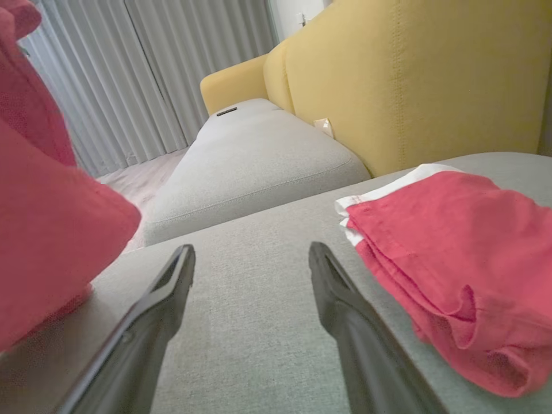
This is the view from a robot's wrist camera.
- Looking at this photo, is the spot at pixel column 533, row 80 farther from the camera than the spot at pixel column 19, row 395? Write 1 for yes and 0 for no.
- 1
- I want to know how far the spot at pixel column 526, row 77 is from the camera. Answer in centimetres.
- 53.6 centimetres from the camera.
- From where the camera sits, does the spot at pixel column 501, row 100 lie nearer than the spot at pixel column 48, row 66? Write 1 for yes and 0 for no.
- 1
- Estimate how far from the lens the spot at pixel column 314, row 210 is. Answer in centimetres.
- Roughly 38.9 centimetres.
